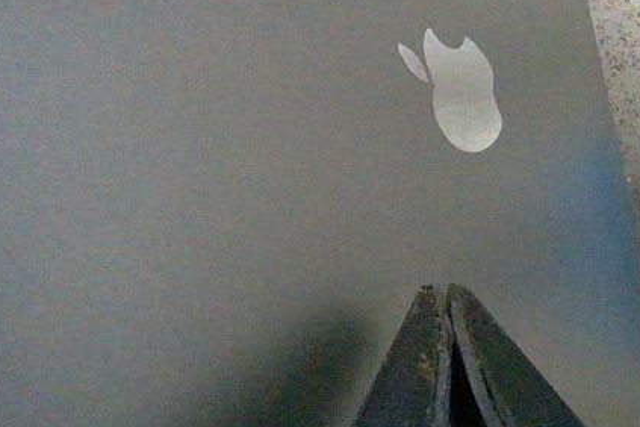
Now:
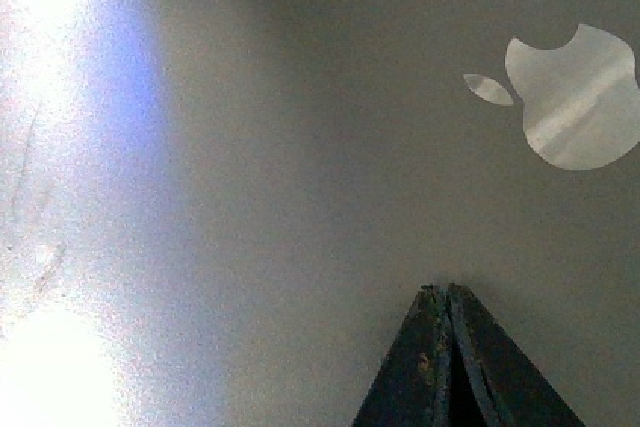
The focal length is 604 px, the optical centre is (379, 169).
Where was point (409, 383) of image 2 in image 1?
on the gripper
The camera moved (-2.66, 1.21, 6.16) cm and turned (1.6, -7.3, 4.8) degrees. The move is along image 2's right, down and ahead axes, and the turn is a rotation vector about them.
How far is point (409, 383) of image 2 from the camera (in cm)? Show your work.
In image 1: it moves with the camera, so can't triangulate
Estimated depth ≈ 7.4 cm
